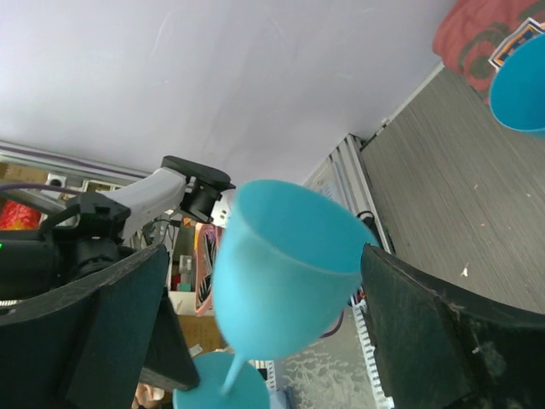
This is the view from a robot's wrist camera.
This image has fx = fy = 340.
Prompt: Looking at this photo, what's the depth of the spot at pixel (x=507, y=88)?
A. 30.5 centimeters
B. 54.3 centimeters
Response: A. 30.5 centimeters

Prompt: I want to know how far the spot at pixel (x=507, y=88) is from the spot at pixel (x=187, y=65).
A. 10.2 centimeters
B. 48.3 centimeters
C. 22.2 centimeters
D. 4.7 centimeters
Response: B. 48.3 centimeters

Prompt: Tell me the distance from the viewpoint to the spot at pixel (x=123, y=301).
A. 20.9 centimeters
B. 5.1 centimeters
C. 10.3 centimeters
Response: C. 10.3 centimeters

